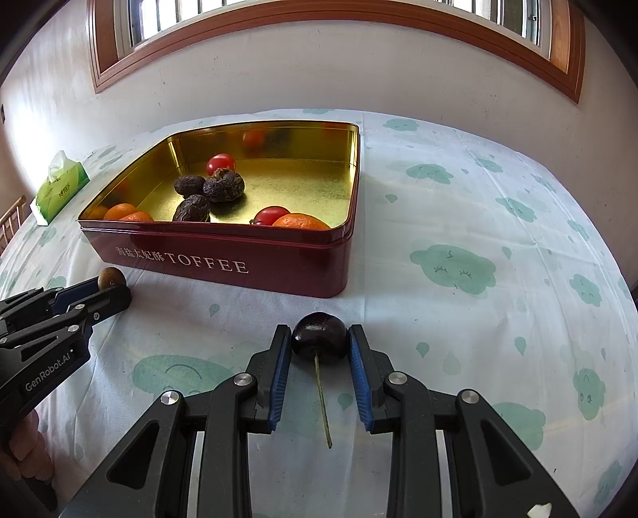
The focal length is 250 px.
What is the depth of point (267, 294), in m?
0.15
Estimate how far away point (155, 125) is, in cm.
56.3
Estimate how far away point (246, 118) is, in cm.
39.2
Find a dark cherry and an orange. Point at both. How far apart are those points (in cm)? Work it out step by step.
Dark cherry: at (322, 333), depth ≈ 10.9 cm
Orange: at (295, 220), depth ≈ 12.8 cm
Offset across the image ≈ 5.7 cm
Depth offset = 12.8 - 10.9 = 1.9 cm
Distance = √(offset across the image² + depth offset²) = √(5.7² + 1.9²) = 6.0 cm
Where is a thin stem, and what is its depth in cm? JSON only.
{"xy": [329, 439], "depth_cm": 9.3}
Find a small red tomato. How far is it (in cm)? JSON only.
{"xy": [220, 160], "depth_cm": 21.9}
